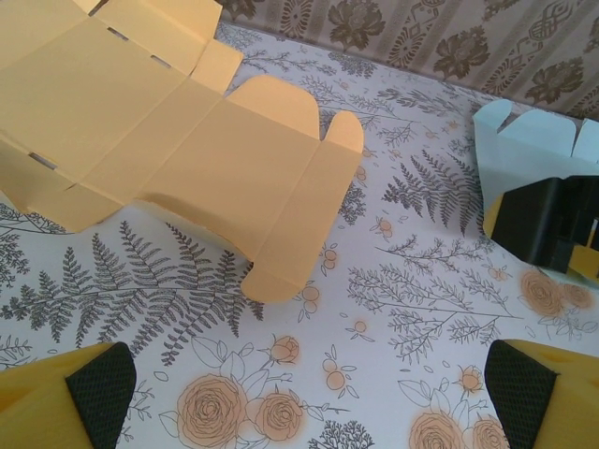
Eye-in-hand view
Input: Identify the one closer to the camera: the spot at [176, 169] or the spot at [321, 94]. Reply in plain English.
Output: Between the spot at [321, 94] and the spot at [176, 169], the nearer to the camera turns out to be the spot at [176, 169].
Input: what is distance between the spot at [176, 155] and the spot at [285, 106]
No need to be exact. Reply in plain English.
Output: Going straight from the spot at [176, 155] to the spot at [285, 106] covers 111 mm.
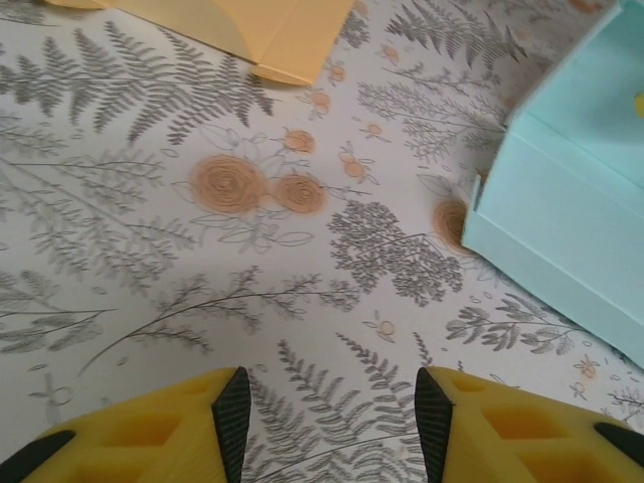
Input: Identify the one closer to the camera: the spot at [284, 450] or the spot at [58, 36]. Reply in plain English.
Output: Between the spot at [58, 36] and the spot at [284, 450], the nearer to the camera turns out to be the spot at [284, 450].
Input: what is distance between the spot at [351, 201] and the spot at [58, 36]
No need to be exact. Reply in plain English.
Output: Going straight from the spot at [351, 201] to the spot at [58, 36] covers 201 mm.
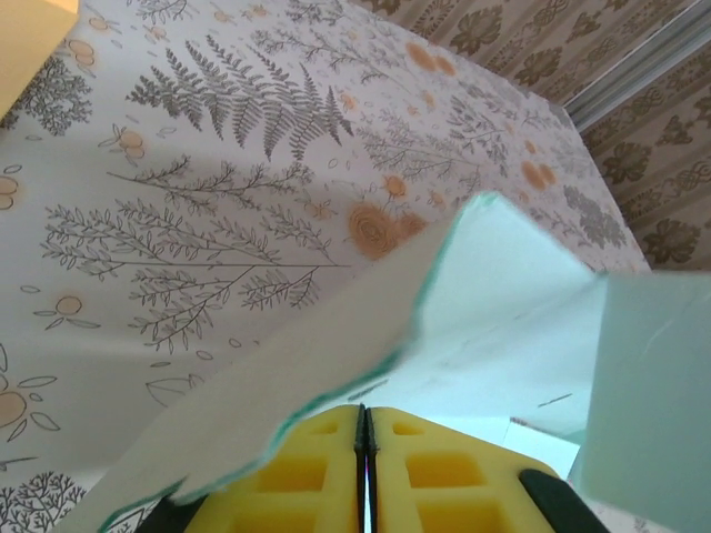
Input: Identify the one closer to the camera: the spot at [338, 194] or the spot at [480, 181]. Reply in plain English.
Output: Between the spot at [480, 181] and the spot at [338, 194], the nearer to the camera turns out to be the spot at [338, 194].
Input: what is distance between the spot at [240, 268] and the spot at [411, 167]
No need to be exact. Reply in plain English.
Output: Going straight from the spot at [240, 268] to the spot at [411, 167] covers 189 mm.
